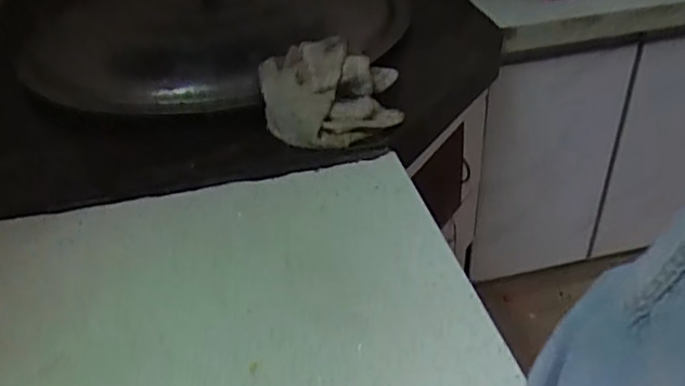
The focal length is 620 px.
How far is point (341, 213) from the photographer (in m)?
0.78

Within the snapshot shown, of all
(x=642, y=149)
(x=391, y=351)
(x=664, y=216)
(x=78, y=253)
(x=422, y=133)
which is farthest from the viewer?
(x=664, y=216)

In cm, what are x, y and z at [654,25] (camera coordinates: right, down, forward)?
(63.6, -34.2, 127.5)

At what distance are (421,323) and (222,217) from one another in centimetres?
29.7

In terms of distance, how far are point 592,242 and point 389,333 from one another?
1.20m

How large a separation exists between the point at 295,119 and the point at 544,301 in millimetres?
1091

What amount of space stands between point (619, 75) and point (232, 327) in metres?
1.05

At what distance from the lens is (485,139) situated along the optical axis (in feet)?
3.97

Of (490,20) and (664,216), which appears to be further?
(664,216)

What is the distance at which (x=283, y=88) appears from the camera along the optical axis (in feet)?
2.96

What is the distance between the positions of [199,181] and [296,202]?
0.16m

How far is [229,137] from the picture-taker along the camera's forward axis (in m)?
0.87

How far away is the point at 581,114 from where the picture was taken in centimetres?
134.7

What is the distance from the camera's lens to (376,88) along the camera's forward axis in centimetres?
93.6

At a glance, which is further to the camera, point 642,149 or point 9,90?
point 642,149

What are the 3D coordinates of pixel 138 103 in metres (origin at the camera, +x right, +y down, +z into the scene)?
(-0.315, -0.138, 0.952)

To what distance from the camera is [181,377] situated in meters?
0.61

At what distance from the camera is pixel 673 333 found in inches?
7.60

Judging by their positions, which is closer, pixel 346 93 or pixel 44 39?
pixel 346 93

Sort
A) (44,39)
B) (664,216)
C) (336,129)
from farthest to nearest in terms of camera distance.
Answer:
(664,216)
(44,39)
(336,129)

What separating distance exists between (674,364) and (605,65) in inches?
47.94

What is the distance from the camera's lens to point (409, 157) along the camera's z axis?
3.037 ft

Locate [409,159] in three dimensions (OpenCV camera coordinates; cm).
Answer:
(9.9, -4.9, 92.9)
